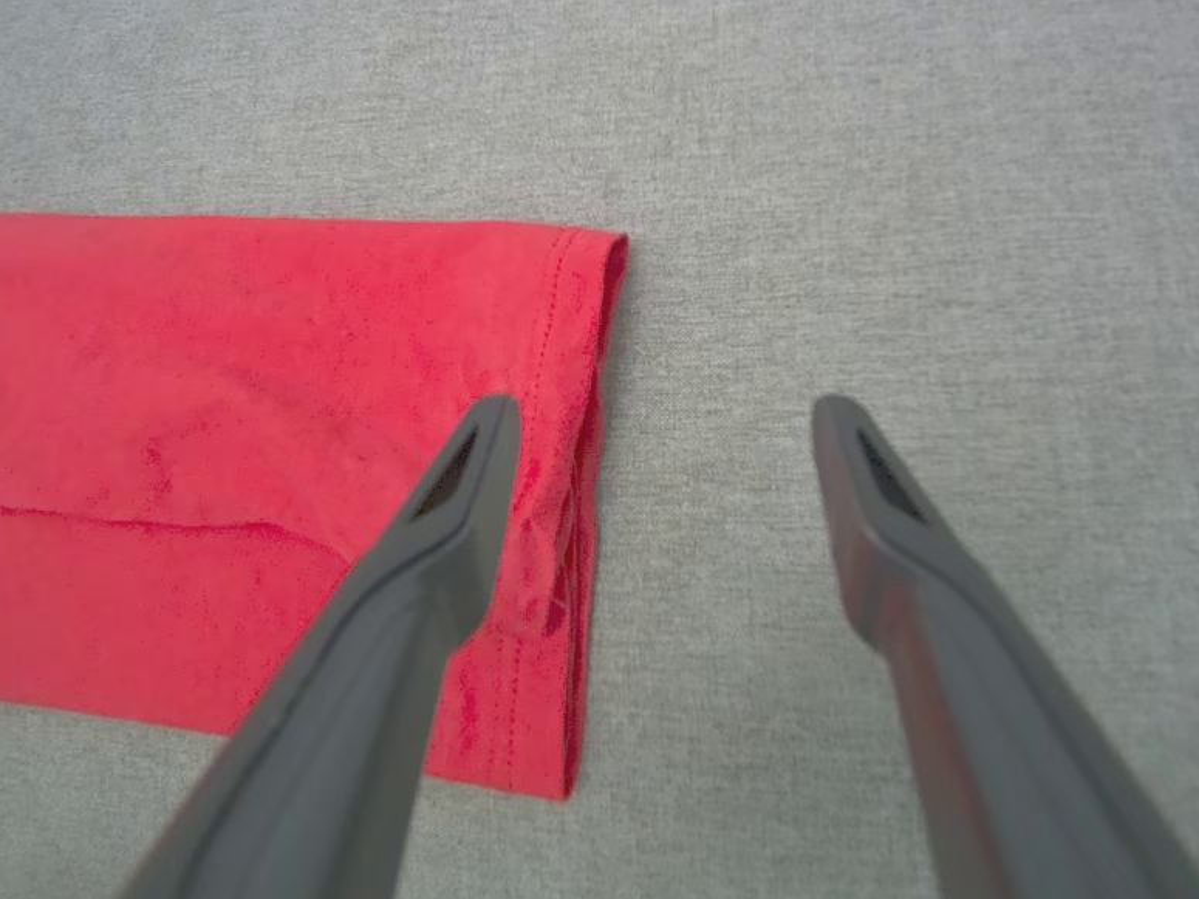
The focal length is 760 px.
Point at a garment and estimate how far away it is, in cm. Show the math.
Position in the image: (132, 427)
Endpoints: (102, 716), (148, 217)
Apparent span = sqrt((148 - 102)^2 + (716 - 217)^2) = 501 px
True span ≈ 14.7 cm
Distance from the camera = focal length * true span / apparent span = 760 * 14.7 / 501 = 22.3 cm
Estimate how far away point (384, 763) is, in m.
0.06
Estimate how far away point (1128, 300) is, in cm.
18.8
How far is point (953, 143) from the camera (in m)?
0.21
